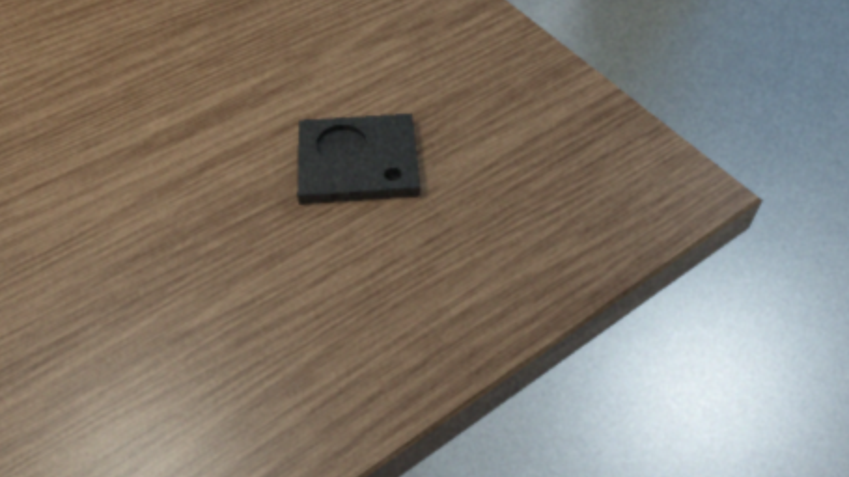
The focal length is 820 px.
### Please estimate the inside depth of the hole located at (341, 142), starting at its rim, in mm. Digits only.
5

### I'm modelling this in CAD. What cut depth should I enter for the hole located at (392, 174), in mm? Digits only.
7

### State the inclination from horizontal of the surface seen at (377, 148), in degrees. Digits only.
0

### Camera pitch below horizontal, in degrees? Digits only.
54

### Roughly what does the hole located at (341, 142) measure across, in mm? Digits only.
28

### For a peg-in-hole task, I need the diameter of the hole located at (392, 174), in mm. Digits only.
10

